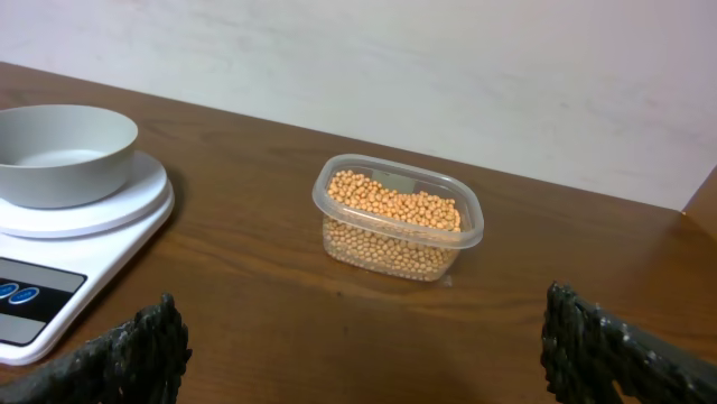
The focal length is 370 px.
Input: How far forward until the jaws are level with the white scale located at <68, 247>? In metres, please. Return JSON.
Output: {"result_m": 0.17}
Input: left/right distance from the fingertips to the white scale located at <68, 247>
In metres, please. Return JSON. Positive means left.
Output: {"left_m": 0.23}
